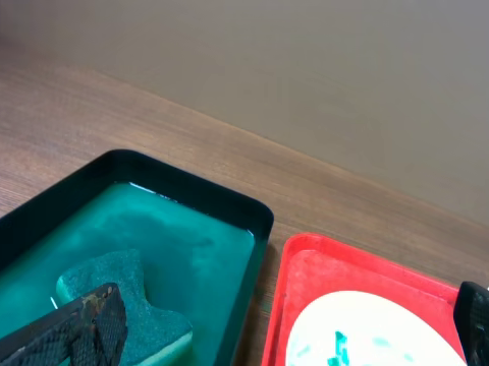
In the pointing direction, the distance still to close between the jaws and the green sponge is 7 centimeters.
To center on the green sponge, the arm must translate left.
